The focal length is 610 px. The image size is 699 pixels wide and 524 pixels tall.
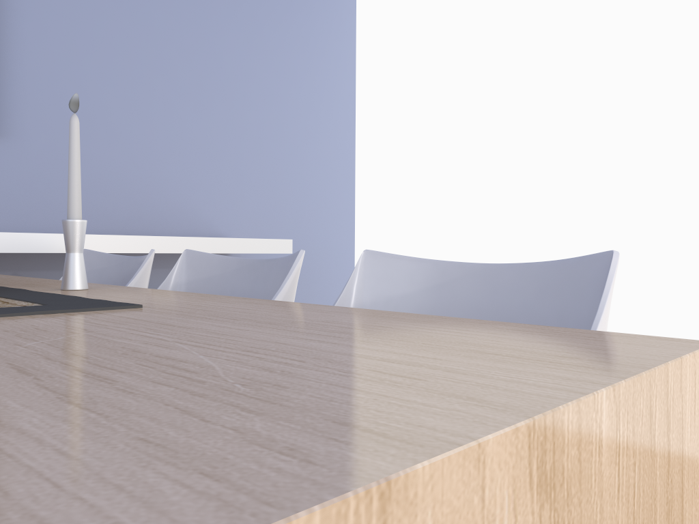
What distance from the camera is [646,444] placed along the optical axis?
0.36m

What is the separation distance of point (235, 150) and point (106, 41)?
0.74 m

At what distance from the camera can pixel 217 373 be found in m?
0.35

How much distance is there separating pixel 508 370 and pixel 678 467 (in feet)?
0.51

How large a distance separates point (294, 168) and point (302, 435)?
10.1 feet

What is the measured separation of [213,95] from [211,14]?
375 mm

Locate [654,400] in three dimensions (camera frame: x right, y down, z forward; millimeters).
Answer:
(186, 85, 370)

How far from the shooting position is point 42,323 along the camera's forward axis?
1.88 feet

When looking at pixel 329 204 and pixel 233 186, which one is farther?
pixel 329 204

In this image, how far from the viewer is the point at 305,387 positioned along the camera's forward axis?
12.2 inches

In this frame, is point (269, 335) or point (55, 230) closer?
point (269, 335)

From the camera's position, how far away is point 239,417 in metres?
0.26

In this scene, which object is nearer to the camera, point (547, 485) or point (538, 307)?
point (547, 485)

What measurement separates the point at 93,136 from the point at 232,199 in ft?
2.34

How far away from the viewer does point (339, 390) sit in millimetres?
305

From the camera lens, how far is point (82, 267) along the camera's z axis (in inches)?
42.1

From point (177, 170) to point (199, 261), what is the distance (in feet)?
4.61

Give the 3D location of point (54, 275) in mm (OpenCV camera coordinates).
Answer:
(-1150, 54, 2357)

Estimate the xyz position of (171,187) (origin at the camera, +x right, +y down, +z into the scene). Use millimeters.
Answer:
(-798, -332, 2716)

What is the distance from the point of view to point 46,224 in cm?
233

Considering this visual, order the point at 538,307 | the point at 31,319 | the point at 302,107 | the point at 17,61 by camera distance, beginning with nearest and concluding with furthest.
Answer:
the point at 31,319, the point at 538,307, the point at 17,61, the point at 302,107

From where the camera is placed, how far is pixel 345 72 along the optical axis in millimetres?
3506

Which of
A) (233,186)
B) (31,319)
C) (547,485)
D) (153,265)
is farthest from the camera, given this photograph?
(233,186)
